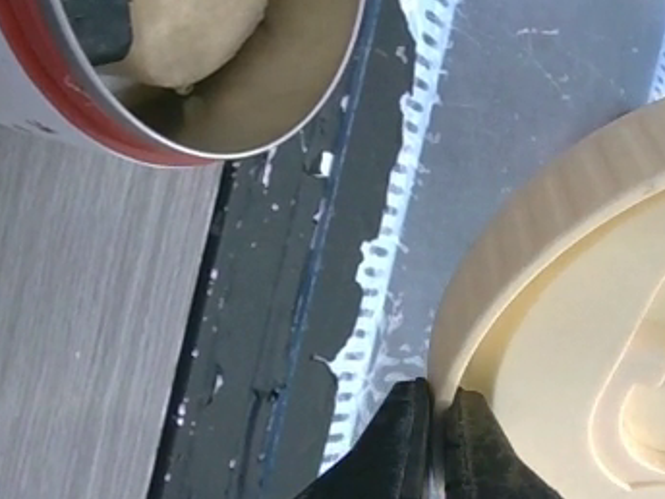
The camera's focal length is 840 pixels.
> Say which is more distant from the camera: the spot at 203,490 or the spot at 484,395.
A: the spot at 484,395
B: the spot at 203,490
B
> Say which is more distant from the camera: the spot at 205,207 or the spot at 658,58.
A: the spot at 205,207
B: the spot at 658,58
B
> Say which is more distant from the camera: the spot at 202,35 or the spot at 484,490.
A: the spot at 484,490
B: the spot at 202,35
B
